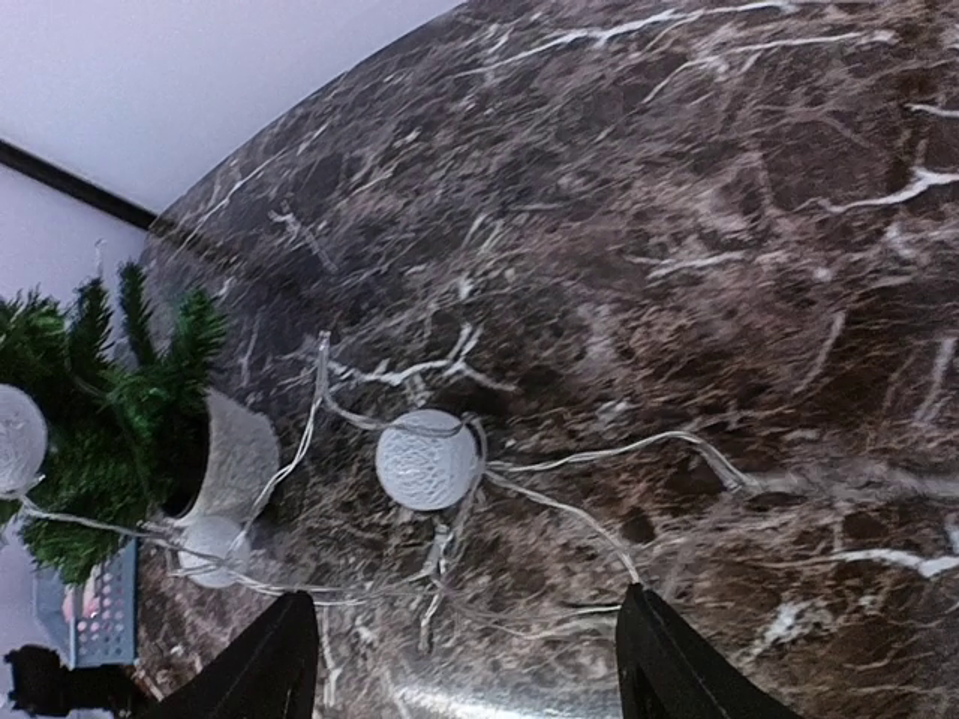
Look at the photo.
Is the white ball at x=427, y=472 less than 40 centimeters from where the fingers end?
Yes
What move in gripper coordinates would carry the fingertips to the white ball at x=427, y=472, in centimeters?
It's 1.9 centimeters to the left, 6.2 centimeters down and 12.9 centimeters forward in the gripper's frame.
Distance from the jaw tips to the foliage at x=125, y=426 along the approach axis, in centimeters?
Approximately 14.8 centimeters.
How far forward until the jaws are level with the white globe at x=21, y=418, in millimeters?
The white globe at x=21, y=418: 81 millimeters.
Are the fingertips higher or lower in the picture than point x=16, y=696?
In the picture, the fingertips appear higher than point x=16, y=696.
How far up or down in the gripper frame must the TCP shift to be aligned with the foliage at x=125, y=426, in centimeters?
The up/down move of the end effector in its own frame that lines it up with the foliage at x=125, y=426 is 5.5 centimeters down.
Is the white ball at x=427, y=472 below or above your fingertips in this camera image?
The white ball at x=427, y=472 appears above the fingertips in the camera image.
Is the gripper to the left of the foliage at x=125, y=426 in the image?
No
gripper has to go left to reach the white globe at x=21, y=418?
Yes
